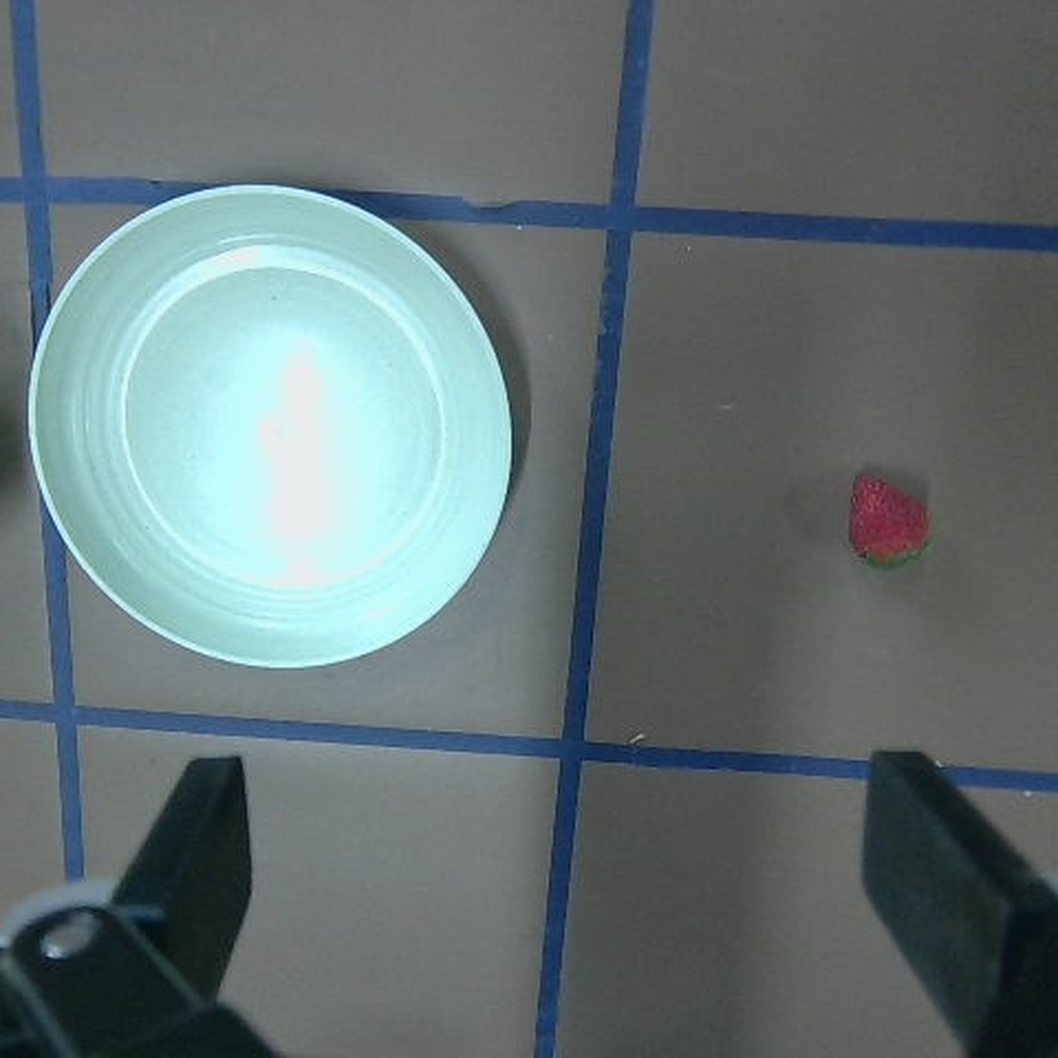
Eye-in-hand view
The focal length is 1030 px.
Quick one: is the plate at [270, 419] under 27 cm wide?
Yes.
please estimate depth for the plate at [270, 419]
43.3 cm.
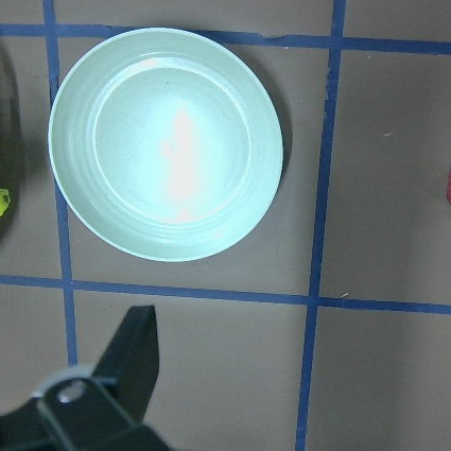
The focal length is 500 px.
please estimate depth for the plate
42.9 cm.
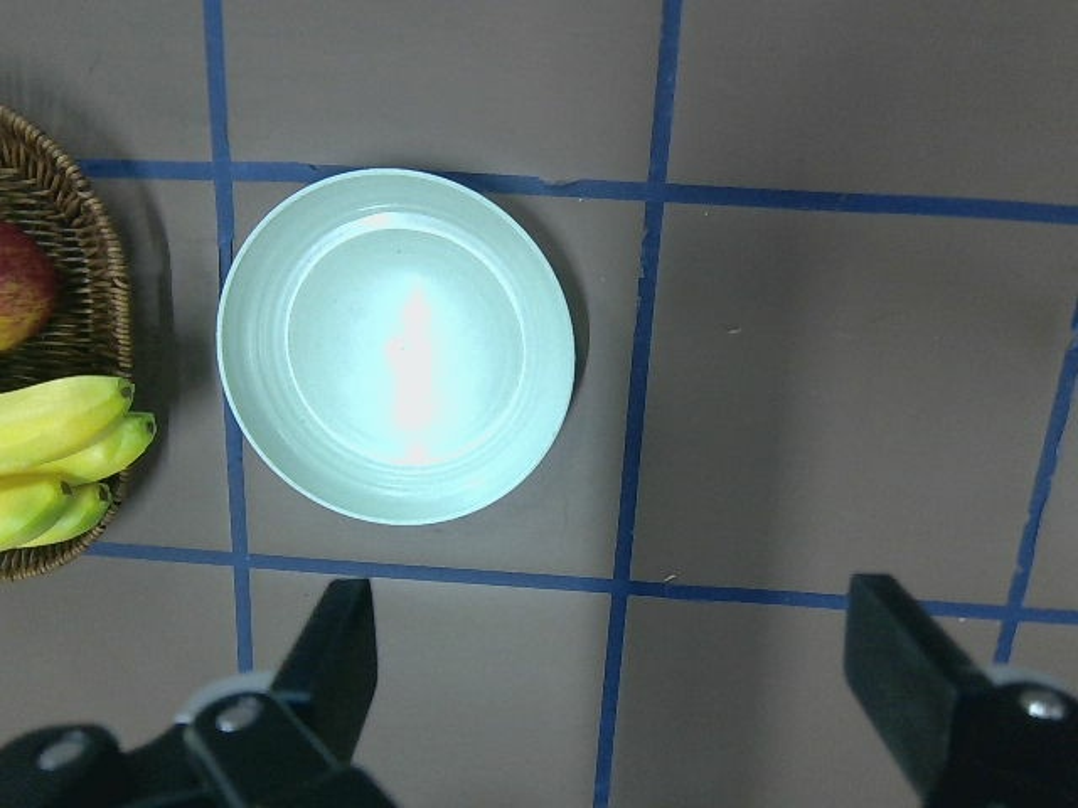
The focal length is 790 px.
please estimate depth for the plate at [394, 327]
44.4 cm.
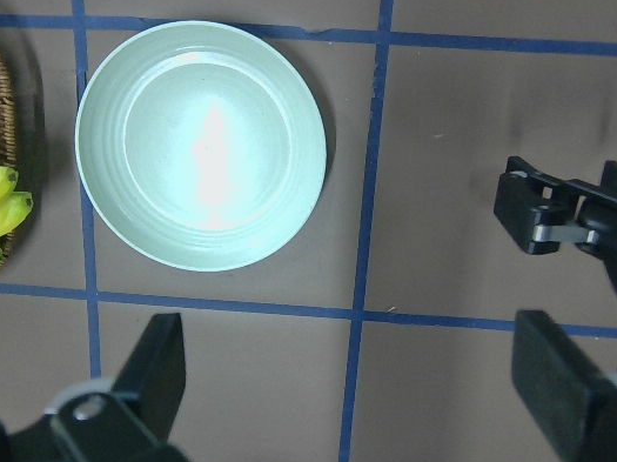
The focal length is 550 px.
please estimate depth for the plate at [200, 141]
44.4 cm.
